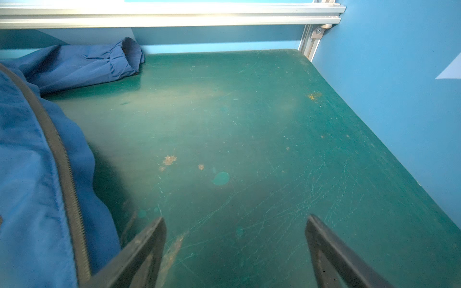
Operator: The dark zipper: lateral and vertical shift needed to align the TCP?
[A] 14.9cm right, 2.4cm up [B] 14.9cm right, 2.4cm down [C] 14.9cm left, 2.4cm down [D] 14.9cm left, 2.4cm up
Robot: D
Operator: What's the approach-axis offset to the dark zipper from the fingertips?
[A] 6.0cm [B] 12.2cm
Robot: A
